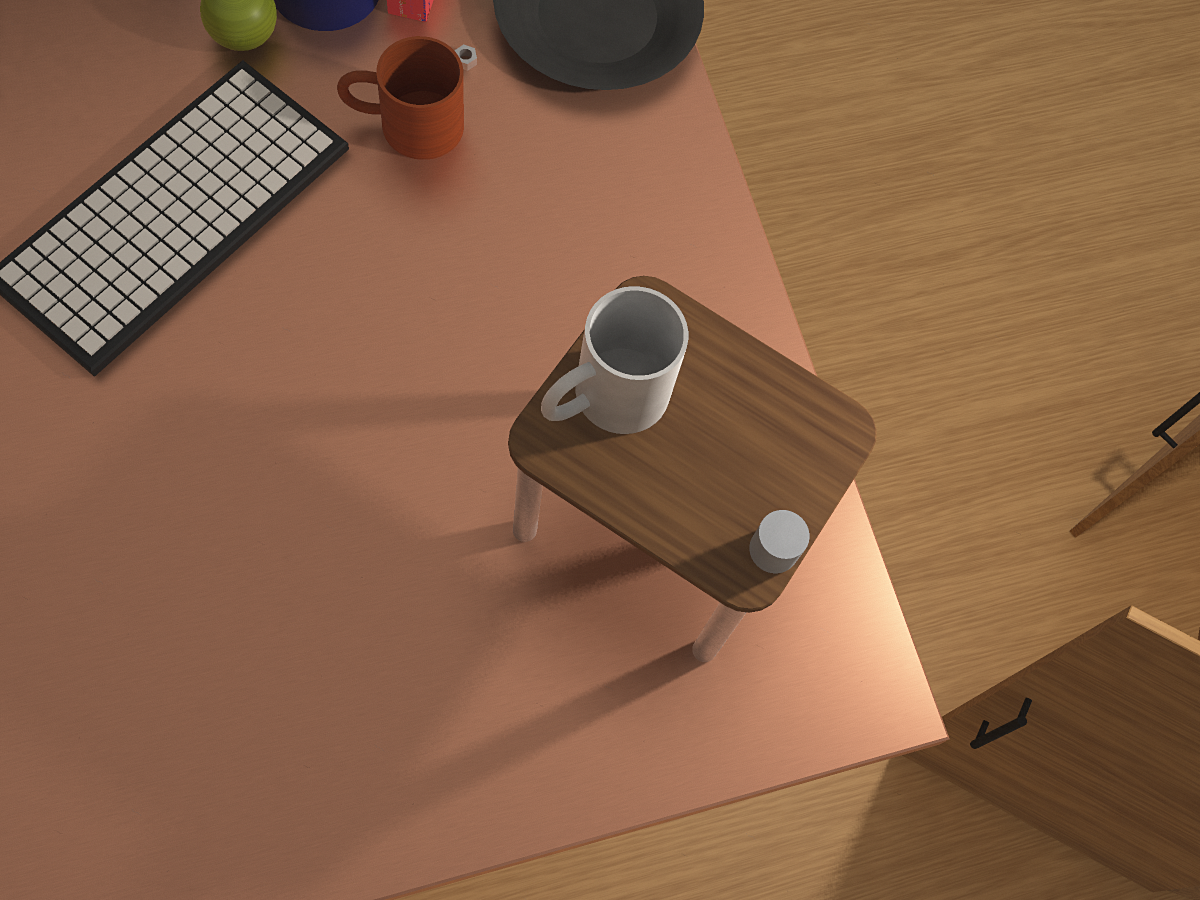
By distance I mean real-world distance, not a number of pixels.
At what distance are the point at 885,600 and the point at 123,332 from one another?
66.5 cm

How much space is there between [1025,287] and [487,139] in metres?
1.321

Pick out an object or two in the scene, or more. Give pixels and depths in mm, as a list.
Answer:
- cylinder [779,541]: 898 mm

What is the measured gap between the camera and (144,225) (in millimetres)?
1173

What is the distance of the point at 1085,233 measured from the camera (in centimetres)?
234.1

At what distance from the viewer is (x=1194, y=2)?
254.7 centimetres

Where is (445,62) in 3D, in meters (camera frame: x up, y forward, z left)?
(0.341, 1.209, 0.136)

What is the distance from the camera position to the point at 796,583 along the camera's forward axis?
112.0 cm

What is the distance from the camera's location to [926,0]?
2.496 m

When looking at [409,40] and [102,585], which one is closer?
[102,585]

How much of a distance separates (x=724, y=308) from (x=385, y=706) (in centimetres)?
44.9

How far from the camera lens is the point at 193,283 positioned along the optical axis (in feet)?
3.817

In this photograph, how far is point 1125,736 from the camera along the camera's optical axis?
1514mm

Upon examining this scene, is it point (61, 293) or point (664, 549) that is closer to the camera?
point (664, 549)

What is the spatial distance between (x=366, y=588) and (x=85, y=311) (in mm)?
333

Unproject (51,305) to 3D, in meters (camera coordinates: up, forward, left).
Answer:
(0.120, 1.137, 0.454)

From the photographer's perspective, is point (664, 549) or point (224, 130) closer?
point (664, 549)

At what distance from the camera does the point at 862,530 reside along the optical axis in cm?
114.2
